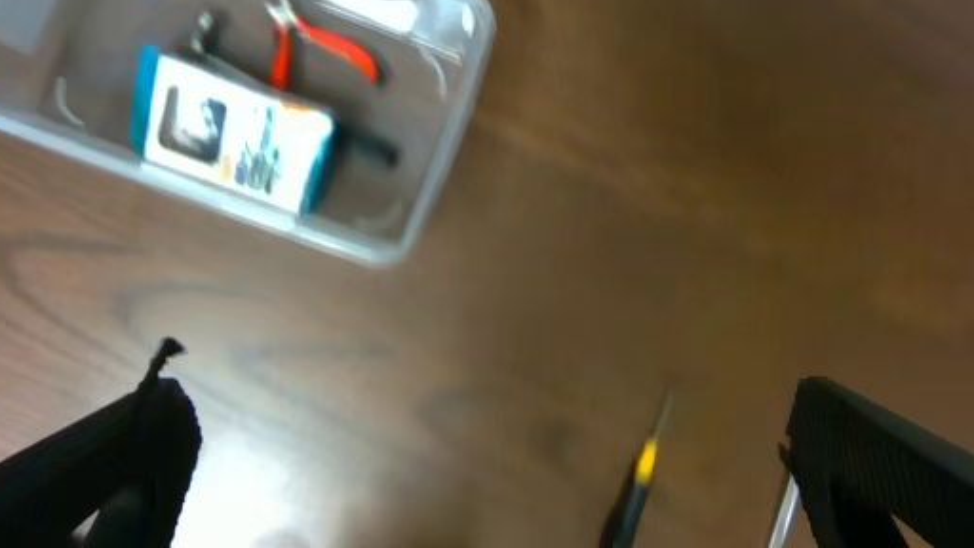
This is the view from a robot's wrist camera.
Please report the distance between the lens and the screwdriver. Use centimetres. Format: JSON
Answer: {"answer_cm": 46.1}
Does the screwdriver lie on the left-hand or right-hand side of the gripper? Format: JSON
Answer: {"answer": "right"}
